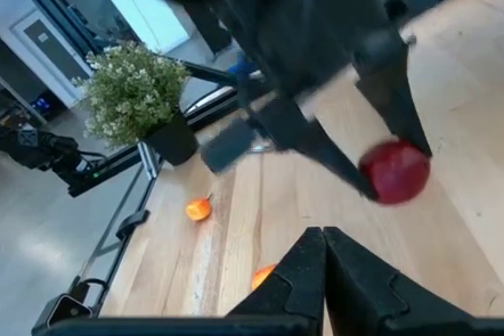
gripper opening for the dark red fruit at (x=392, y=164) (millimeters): 37
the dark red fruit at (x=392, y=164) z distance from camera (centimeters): 24
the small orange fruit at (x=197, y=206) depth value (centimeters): 48
